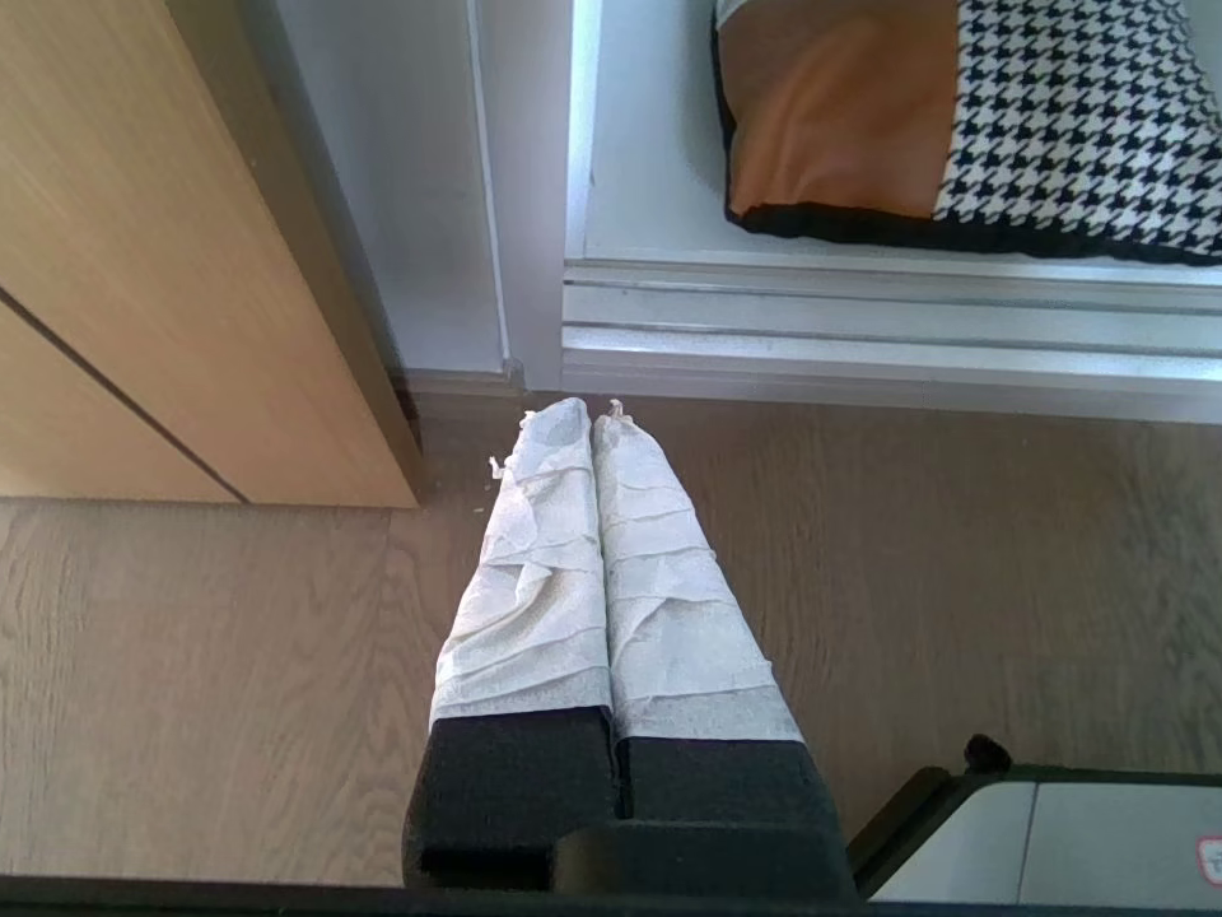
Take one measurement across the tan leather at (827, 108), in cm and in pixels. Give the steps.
Physical size ≈ 17.1 cm
Edges: (731, 108), (954, 108)
Apparent size = 954 - 731 = 223 px
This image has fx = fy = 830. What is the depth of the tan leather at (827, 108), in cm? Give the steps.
Depth = focal length · physical size / apparent size = 830 · 17.1 / 223 = 63.6 cm
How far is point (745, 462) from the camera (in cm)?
77.2
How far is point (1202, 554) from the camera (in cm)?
73.2
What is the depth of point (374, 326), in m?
0.653
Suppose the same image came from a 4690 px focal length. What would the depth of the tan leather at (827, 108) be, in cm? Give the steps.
Depth = focal length · physical size / apparent size = 4690 · 17.1 / 223 = 359.6 cm
